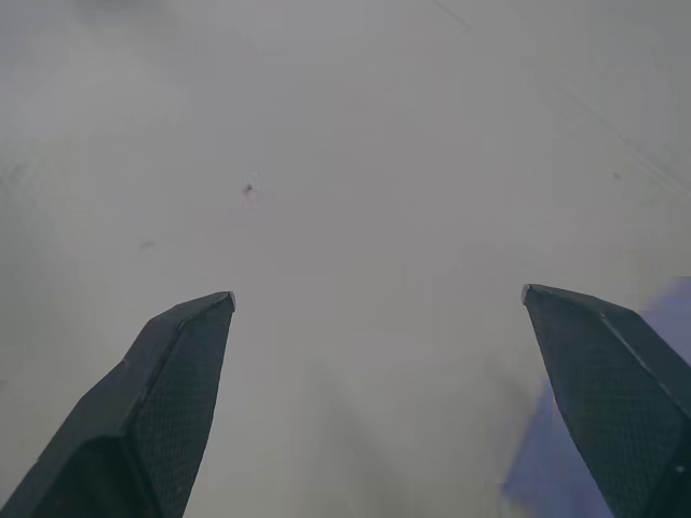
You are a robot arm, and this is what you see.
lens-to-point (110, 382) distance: 6.3 centimeters
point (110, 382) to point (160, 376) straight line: 0.7 centimeters
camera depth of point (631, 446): 6.5 centimeters
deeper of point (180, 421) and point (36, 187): point (36, 187)
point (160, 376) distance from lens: 6.4 centimeters
